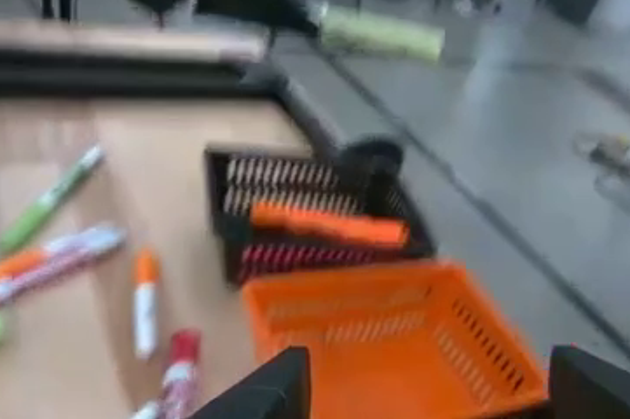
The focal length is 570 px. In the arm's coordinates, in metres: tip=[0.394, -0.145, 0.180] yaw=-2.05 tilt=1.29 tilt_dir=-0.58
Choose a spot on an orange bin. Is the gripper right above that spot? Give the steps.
Orange bin: at (393, 362)
Where the gripper would land: below the picture
Gap right in the picture ≈ 0.061 m
Gap up in the picture ≈ 0.183 m
Picture right, in the arm's axes = (cos(yaw), sin(yaw)) = (cos(-2.05), sin(-2.05)) = (-0.461, -0.887)
Picture up, in the arm's axes = (-sin(yaw), cos(yaw)) = (0.887, -0.461)
Move = gap right × picture right + gap up × picture up = 0.061 × (-0.461, -0.887) + 0.183 × (0.887, -0.461) = (0.134, -0.138) m
New position = tip + move = (0.394, -0.145) + (0.134, -0.138) = (0.528, -0.283) m
Length of the move = √(0.134² + (-0.138)²) = 0.192 m
Lined up (within 0.02 m)? 0.192 ≥ 0.02, so no
